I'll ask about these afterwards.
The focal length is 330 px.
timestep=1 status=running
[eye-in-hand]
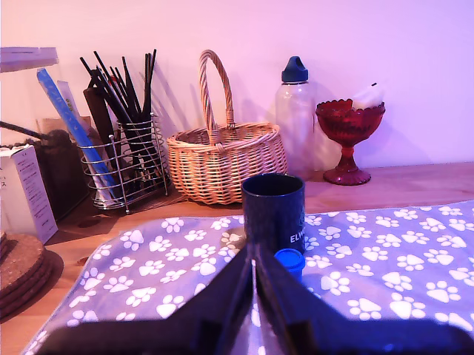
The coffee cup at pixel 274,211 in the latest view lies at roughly 38 cm from the camera.
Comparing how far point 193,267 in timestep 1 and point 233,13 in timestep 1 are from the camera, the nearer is point 193,267 in timestep 1.
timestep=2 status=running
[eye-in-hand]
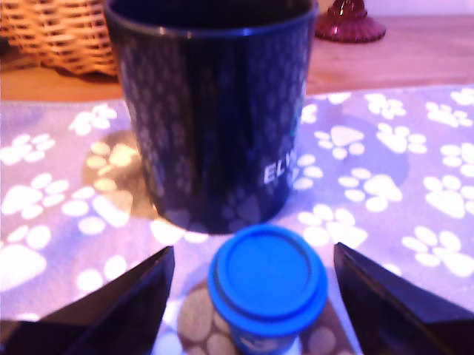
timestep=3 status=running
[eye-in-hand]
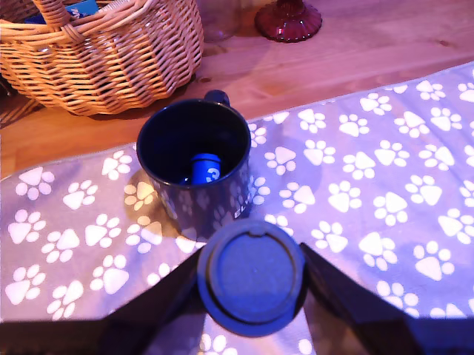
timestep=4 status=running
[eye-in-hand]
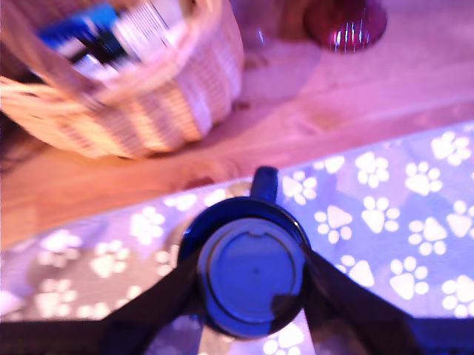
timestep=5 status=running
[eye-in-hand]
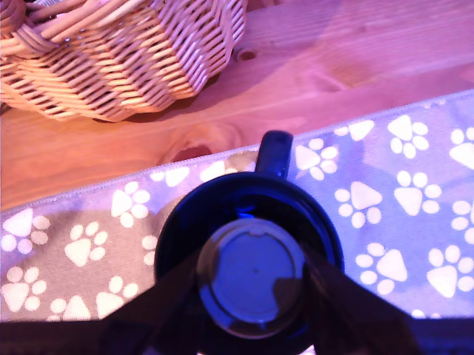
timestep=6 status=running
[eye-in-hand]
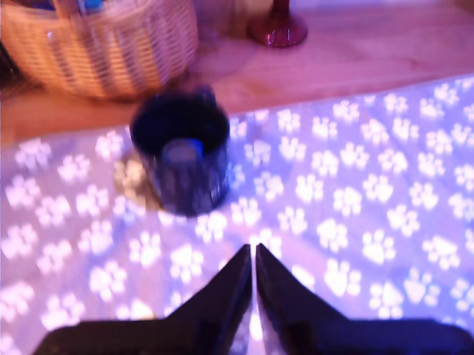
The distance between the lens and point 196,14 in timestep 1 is 64 cm.
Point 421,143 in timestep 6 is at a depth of 40 cm.
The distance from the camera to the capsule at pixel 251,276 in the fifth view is 10 cm.
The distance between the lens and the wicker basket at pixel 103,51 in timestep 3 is 30 cm.
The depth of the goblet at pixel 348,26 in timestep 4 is 36 cm.
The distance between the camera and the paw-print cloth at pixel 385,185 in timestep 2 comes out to 19 cm.
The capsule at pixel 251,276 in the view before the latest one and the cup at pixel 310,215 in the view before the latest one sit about 6 cm from each other.
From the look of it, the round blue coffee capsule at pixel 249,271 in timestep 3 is 10 cm from the camera.
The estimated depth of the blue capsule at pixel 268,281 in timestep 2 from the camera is 10 cm.
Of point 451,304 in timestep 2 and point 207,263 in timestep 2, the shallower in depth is point 451,304 in timestep 2.
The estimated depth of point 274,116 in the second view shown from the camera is 13 cm.
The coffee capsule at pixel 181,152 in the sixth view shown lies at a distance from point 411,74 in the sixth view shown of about 35 cm.
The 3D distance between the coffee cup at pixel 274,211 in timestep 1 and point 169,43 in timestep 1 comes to 45 cm.
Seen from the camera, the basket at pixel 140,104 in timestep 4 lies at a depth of 24 cm.
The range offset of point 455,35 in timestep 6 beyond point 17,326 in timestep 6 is 25 cm.
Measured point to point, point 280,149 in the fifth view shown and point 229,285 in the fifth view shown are 9 cm apart.
